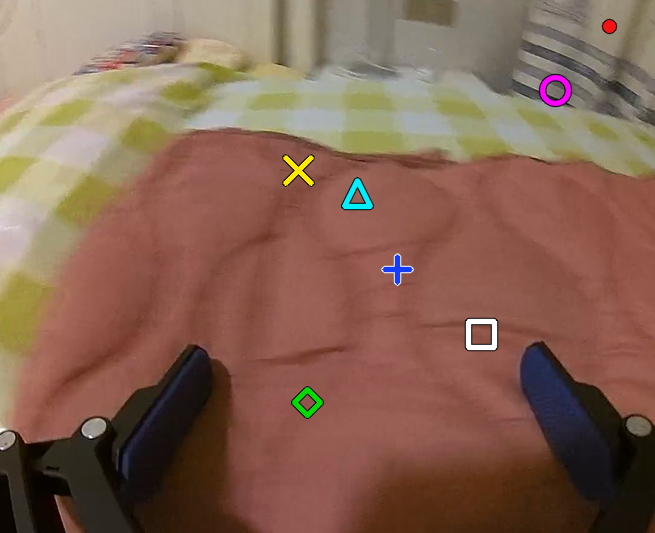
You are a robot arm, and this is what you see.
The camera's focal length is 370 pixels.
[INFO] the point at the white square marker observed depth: 11.8 centimeters.
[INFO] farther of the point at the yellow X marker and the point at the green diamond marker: The point at the yellow X marker.
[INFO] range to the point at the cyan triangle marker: 18.0 centimeters.
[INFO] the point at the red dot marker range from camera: 53.5 centimeters.
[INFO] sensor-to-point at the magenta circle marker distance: 76.4 centimeters.
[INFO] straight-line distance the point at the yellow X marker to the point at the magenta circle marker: 92.5 centimeters.
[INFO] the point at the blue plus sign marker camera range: 14.1 centimeters.
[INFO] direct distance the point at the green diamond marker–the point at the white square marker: 6.2 centimeters.
